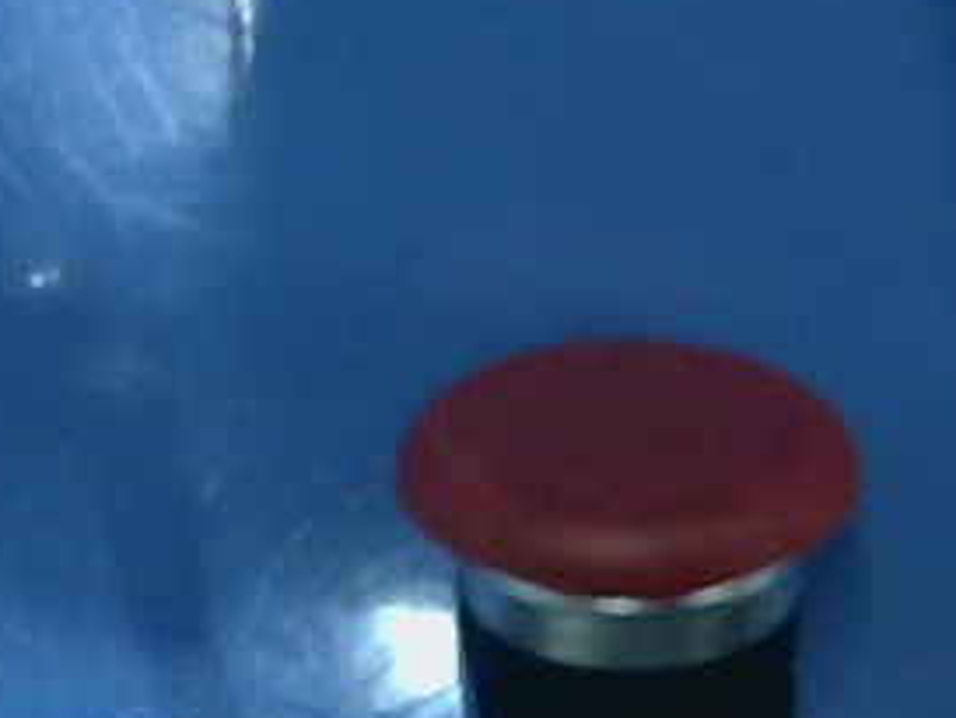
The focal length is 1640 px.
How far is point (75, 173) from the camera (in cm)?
16.2
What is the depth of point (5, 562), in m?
0.177
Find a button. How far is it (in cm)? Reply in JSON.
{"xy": [632, 464], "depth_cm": 14.6}
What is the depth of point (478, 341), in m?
0.172
